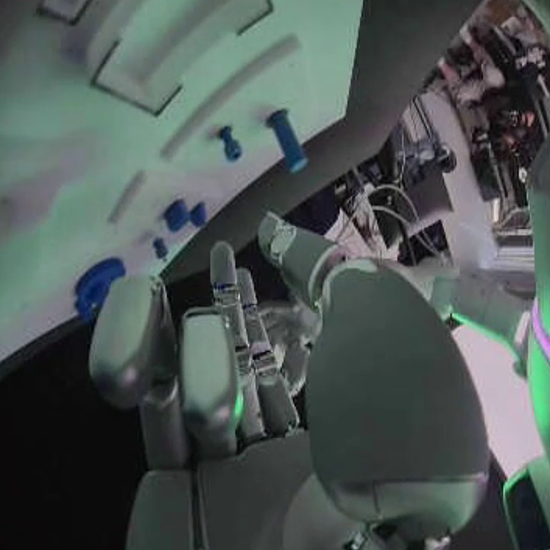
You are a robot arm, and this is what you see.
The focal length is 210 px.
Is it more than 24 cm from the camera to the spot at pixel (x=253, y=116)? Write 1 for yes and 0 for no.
0

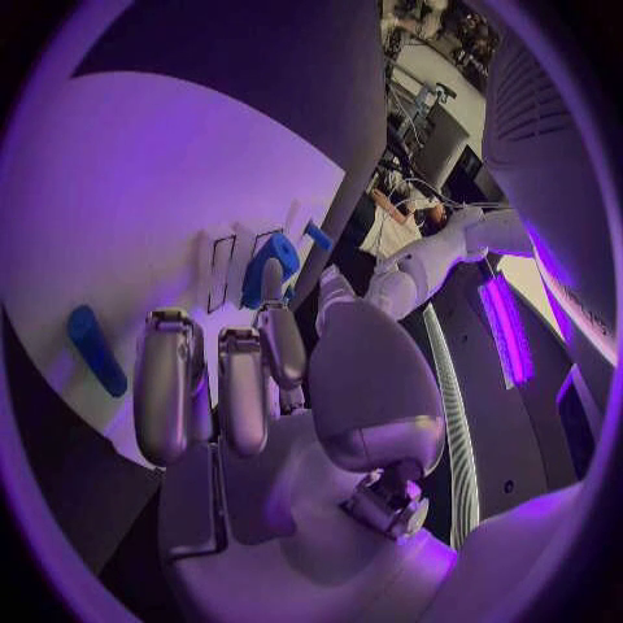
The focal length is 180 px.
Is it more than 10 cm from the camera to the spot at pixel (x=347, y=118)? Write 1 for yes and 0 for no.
1

